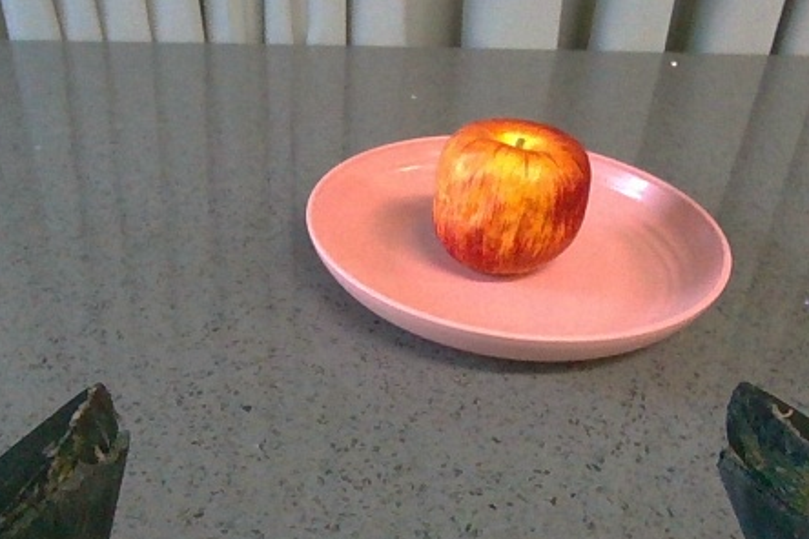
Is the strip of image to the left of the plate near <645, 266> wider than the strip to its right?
yes
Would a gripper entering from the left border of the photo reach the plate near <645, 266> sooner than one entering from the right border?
no
